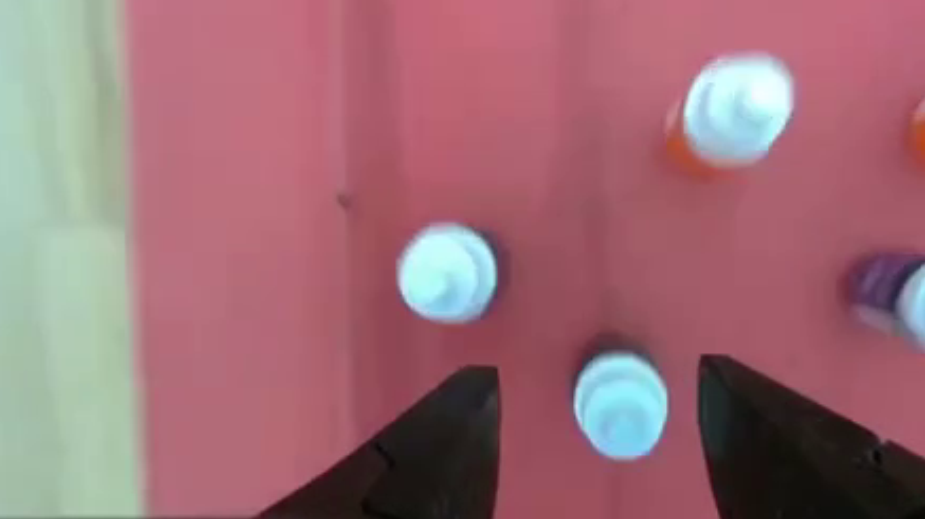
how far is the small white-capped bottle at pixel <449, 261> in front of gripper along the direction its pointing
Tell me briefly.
It's 2.6 centimeters.
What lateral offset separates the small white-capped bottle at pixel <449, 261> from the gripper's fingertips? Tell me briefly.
2.6 centimeters to the left, more or less.
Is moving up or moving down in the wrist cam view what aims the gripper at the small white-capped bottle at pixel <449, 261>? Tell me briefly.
Up.
